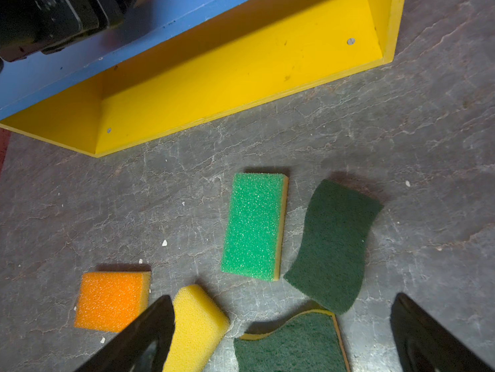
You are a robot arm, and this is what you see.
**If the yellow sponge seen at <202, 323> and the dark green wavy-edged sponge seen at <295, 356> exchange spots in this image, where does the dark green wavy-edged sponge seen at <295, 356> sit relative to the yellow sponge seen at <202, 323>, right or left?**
left

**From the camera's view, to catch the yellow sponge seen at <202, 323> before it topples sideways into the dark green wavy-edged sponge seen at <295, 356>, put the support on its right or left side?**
right

